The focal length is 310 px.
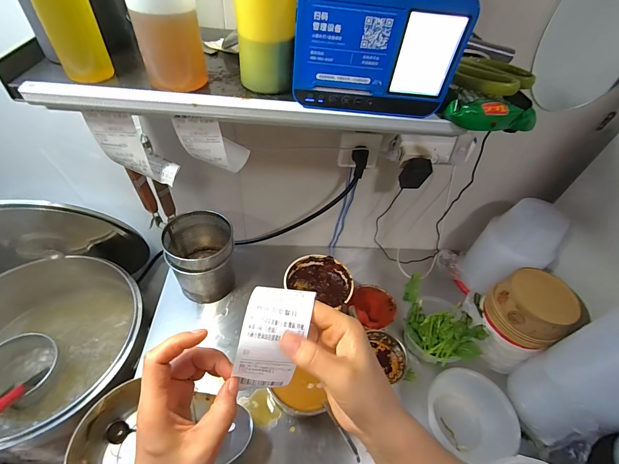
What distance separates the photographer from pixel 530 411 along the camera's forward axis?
2.274ft

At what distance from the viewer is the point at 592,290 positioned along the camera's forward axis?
72.9 centimetres

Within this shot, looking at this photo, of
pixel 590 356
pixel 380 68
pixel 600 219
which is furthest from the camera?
pixel 600 219

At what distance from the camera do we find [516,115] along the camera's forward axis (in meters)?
0.367

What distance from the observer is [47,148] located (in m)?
0.718

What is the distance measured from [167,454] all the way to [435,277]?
0.903m

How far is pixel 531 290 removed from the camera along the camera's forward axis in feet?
2.240

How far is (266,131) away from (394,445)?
640 millimetres

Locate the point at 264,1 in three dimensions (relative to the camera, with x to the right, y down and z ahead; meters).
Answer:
(-0.046, -0.232, 0.311)

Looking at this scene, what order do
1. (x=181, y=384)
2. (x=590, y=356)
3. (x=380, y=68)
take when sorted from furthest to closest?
(x=590, y=356) → (x=380, y=68) → (x=181, y=384)

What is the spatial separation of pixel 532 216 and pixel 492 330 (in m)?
0.296

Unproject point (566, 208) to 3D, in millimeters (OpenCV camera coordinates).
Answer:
(662, -62, 798)

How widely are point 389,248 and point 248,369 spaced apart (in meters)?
0.720

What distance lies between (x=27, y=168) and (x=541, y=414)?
131.7cm

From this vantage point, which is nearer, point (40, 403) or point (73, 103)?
point (73, 103)

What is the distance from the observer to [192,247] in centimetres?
82.0

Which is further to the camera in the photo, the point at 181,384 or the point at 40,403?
the point at 40,403

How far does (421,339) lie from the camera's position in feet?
2.390

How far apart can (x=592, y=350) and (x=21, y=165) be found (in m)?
1.321

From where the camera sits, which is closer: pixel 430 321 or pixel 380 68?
pixel 380 68

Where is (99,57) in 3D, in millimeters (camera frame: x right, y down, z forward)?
(-242, -201, 357)

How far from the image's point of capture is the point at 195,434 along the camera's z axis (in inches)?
9.56

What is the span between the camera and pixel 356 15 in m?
0.293
